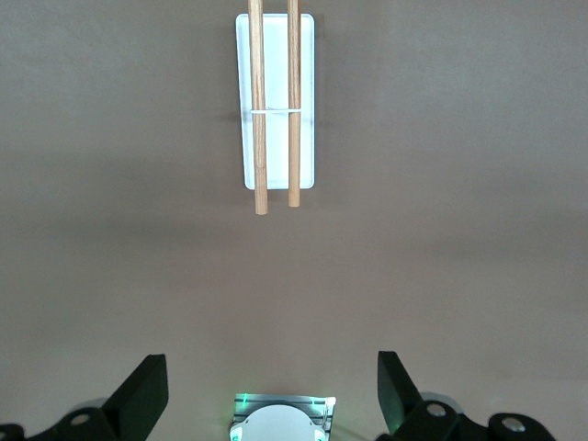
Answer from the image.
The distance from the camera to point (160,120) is 51.8 cm.
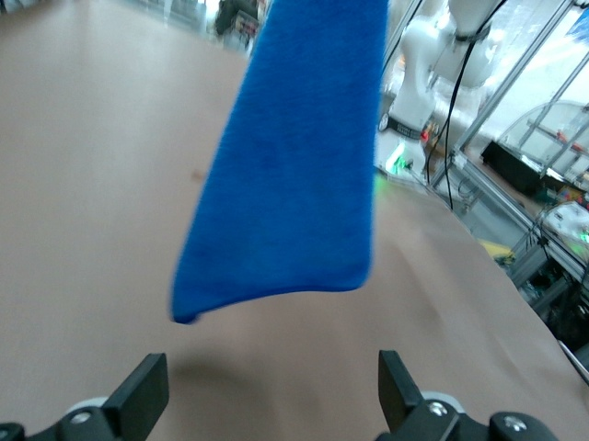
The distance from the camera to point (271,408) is 34.9 cm.
